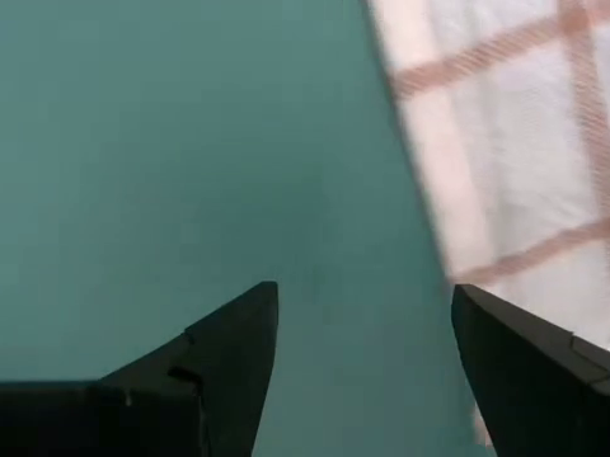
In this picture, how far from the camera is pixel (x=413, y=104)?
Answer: approximately 11.1 centimeters
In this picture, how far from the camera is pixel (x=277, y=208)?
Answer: approximately 12.1 centimeters
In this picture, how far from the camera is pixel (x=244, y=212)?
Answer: approximately 12.2 centimeters
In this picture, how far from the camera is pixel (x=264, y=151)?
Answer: approximately 11.6 centimeters
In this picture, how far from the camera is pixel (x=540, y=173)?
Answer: approximately 11.4 centimeters
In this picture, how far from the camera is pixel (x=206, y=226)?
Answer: approximately 12.3 centimeters
